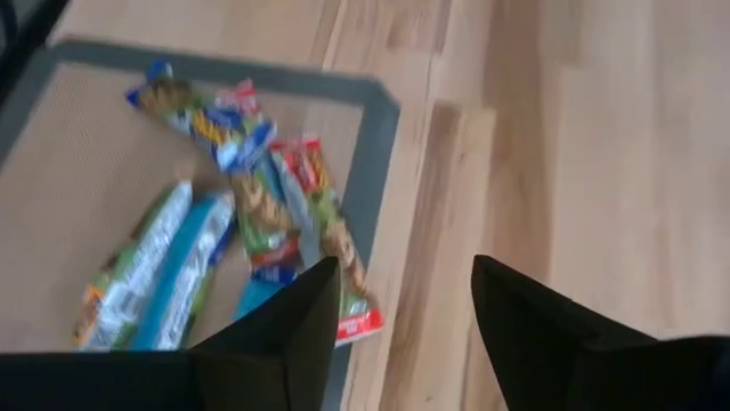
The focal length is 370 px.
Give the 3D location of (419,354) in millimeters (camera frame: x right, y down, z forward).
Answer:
(28, 85, 214)

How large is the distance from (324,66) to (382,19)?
62 millimetres

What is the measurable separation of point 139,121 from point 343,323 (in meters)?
0.212

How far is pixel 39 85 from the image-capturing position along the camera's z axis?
0.937 feet

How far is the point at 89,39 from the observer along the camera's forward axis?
0.977 feet

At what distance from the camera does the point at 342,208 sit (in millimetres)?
244

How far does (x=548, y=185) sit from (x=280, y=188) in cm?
17.4

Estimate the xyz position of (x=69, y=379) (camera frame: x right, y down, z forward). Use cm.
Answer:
(-2.9, 1.7, 3.5)

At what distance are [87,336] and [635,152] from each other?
0.357 meters

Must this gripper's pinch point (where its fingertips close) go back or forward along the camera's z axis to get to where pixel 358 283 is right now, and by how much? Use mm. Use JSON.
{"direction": "forward", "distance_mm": 99}

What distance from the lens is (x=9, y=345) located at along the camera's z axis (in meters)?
0.226

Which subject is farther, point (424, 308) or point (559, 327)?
point (424, 308)

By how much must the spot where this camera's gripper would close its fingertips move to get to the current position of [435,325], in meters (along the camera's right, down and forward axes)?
(0.028, 0.052, 0.110)

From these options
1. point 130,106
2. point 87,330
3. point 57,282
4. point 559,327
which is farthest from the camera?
point 130,106

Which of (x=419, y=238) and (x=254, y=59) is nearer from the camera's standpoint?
(x=419, y=238)

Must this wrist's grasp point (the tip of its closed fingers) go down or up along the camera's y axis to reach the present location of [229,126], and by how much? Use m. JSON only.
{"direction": "up", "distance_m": 0.066}

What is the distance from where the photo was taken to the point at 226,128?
0.216 m

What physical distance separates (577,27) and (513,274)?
27.4 centimetres

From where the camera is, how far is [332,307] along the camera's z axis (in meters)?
0.091

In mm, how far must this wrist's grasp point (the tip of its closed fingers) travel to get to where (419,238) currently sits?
128

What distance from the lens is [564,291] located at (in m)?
0.222

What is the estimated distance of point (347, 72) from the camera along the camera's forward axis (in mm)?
277

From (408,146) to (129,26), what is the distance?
252 mm

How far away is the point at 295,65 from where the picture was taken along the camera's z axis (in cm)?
28.1

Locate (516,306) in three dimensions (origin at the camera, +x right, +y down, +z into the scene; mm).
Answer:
(31, 21, 77)

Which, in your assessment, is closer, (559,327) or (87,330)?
(559,327)

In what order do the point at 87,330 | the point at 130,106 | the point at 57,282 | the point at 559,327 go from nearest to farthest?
the point at 559,327 → the point at 87,330 → the point at 57,282 → the point at 130,106
